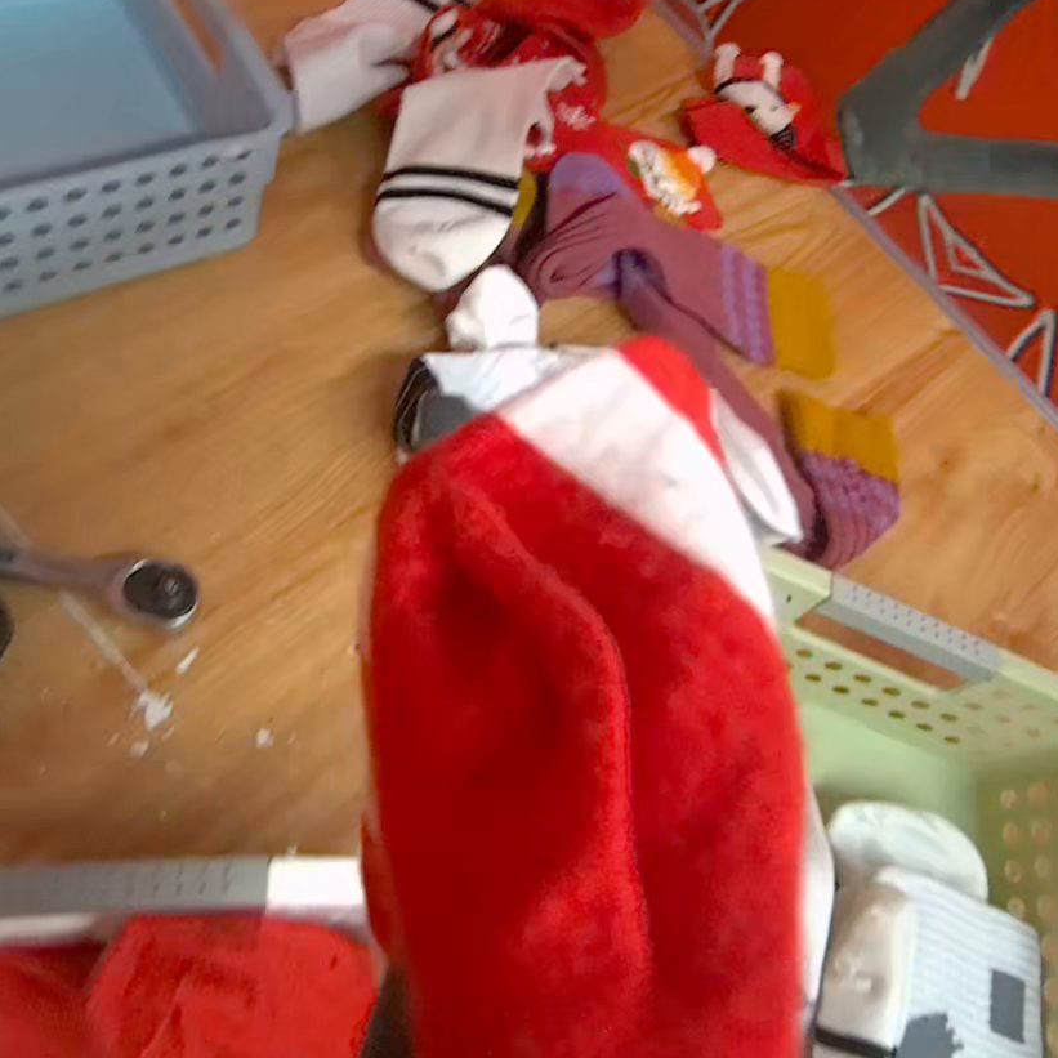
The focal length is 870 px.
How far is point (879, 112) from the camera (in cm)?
16.3
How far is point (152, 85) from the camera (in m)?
0.49
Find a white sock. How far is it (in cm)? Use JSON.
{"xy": [473, 114], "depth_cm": 45.3}
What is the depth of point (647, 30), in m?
0.66
